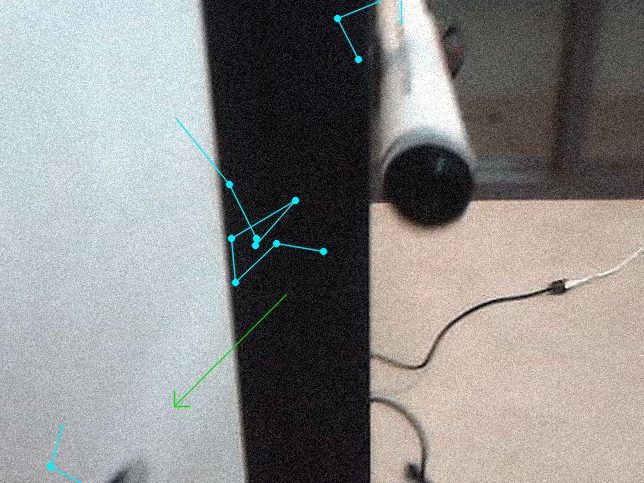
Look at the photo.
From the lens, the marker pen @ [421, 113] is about 12.8 centimeters away.
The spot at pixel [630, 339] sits 145.9 centimeters from the camera.
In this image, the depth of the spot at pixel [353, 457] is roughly 21.4 centimeters.
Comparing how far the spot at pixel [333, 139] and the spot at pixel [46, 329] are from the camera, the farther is the spot at pixel [46, 329].
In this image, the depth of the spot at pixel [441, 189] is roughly 11.7 centimeters.
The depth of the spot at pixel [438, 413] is 130.7 centimeters.
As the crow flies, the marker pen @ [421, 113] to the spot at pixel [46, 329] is 13.1 centimeters.
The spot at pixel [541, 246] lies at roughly 175.7 centimeters from the camera.
